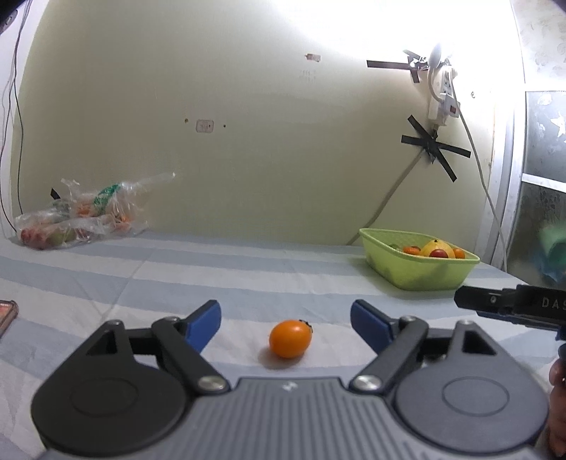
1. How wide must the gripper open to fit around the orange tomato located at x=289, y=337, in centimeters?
roughly 3.2 centimeters
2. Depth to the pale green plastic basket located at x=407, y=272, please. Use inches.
12.7 inches from the camera.
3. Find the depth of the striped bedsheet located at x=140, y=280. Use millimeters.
Depth: 278 millimeters.
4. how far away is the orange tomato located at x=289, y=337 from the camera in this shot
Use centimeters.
Approximately 18.6 centimeters.
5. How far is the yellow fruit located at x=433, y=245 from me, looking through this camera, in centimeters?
36.1 centimeters.
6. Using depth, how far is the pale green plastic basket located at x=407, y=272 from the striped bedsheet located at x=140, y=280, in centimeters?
~33.8 centimeters
